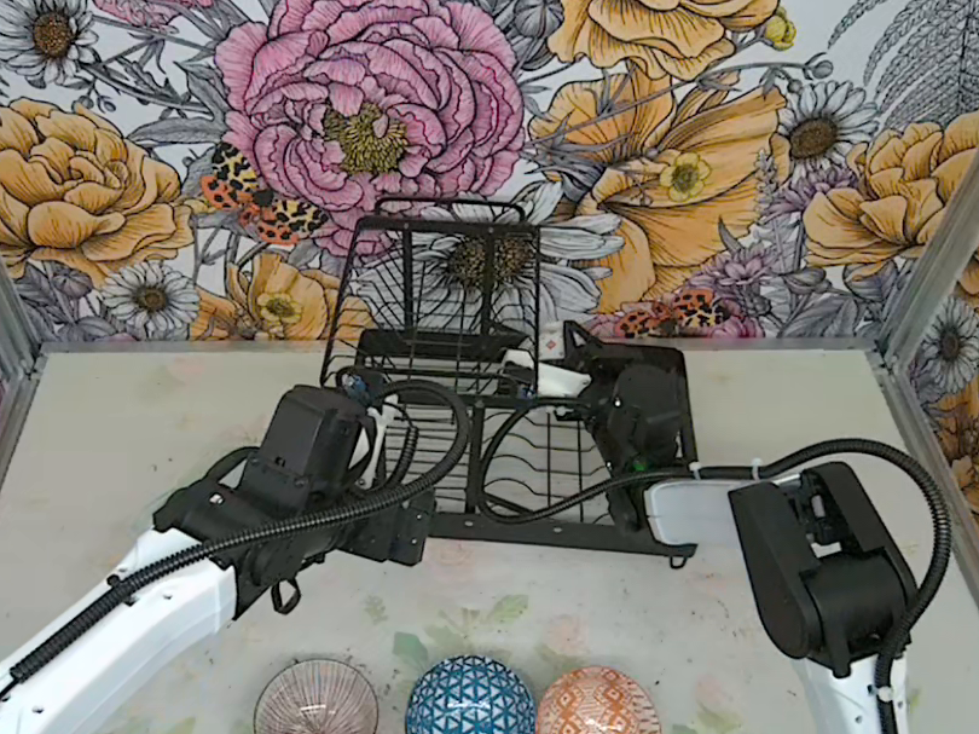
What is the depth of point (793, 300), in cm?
123.4
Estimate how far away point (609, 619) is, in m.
0.989
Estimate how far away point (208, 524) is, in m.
0.575
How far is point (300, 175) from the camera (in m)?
1.077
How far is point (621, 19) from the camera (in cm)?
94.6
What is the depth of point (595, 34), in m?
0.957
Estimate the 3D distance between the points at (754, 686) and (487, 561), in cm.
30.4
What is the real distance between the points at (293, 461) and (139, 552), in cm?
12.1
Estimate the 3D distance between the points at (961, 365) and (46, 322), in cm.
119.3
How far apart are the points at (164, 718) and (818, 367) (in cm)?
93.0
